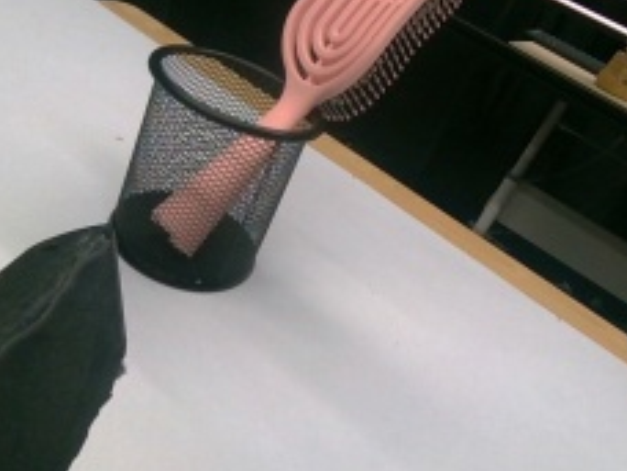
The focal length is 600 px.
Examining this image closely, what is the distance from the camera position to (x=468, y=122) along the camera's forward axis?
1.745m

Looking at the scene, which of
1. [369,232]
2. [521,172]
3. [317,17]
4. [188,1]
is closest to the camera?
[317,17]

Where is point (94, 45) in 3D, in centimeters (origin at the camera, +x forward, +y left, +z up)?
(51.9, 19.0, 16.6)

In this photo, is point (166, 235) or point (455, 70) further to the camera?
point (455, 70)

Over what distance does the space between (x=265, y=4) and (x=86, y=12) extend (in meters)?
1.085

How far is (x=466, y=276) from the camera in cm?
45.0

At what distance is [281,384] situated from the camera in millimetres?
285

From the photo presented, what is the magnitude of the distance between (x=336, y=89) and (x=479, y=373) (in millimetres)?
189

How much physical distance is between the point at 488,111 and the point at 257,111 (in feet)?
4.887

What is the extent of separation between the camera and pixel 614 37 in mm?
1475

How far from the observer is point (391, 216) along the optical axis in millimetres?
483

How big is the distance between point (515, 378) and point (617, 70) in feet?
3.408

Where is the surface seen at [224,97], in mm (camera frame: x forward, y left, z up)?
(334, 50, 77)

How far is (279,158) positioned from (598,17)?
1487 mm

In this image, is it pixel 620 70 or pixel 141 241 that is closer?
pixel 141 241

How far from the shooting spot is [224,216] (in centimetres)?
29.4

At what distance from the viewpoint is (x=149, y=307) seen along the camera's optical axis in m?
0.291

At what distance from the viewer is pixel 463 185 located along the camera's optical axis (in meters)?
1.789

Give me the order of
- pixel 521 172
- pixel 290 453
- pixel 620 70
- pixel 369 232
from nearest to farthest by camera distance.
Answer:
pixel 290 453 → pixel 369 232 → pixel 620 70 → pixel 521 172

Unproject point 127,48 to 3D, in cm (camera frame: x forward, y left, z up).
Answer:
(54.7, 17.0, 17.2)

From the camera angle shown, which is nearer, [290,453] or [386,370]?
[290,453]

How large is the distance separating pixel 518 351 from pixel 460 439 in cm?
11.2

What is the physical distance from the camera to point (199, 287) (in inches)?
12.31
